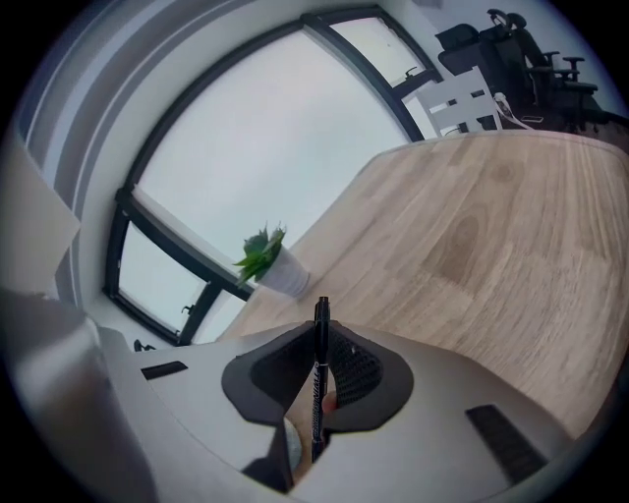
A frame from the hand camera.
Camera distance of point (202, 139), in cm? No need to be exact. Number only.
58
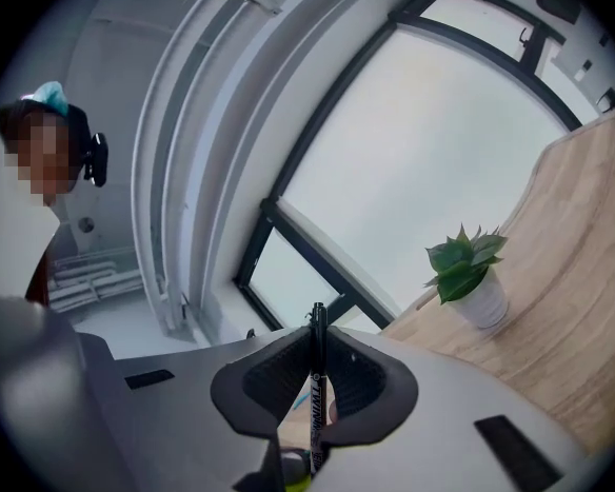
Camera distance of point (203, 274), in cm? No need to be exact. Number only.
144
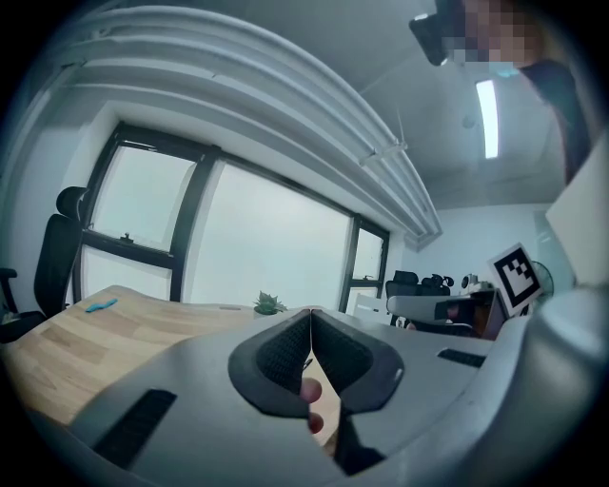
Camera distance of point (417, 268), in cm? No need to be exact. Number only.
243
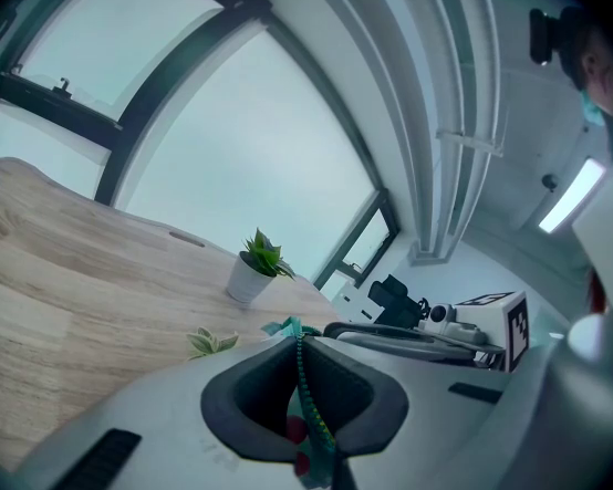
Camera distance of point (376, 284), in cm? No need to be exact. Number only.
171
